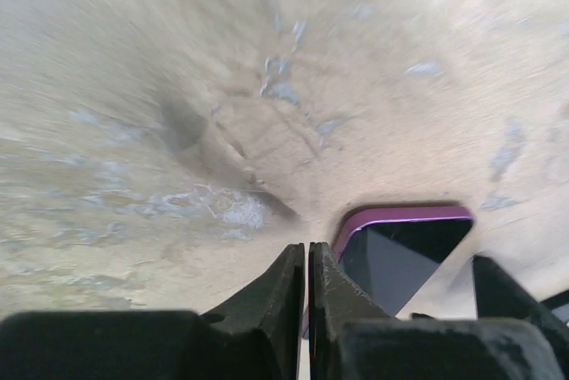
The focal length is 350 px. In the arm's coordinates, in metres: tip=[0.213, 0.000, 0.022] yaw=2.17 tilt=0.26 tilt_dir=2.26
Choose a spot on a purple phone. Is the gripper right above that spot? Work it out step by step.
Purple phone: pixel (395, 243)
Spot straight below the gripper: (301, 222)
Offset right in the picture ≈ 0.045 m
Offset up in the picture ≈ -0.019 m
Picture right, in the arm's axes = (cos(yaw), sin(yaw)) = (cos(2.17), sin(2.17)) = (-0.564, 0.826)
Picture up, in the arm's axes = (-sin(yaw), cos(yaw)) = (-0.826, -0.564)
Move = offset right × picture right + offset up × picture up = 0.045 × (-0.564, 0.826) + (-0.019) × (-0.826, -0.564) = (-0.010, 0.048) m
New position = tip + move = (0.213, 0.000) + (-0.010, 0.048) = (0.203, 0.048) m
Distance to move = √((-0.010)² + 0.048²) = 0.049 m
Lined up (within 0.02 m)? 0.049 ≥ 0.02, so no
